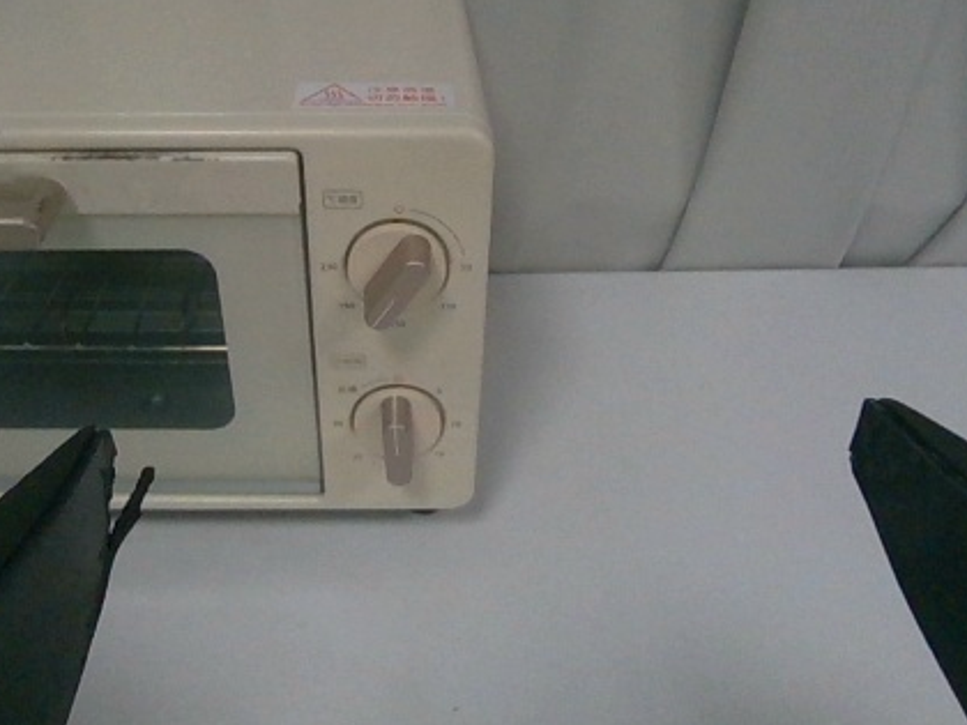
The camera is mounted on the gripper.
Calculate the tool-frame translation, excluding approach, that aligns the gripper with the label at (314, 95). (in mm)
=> Left 30 millimetres, then down 51 millimetres.
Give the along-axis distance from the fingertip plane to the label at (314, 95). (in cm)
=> 22.4 centimetres.
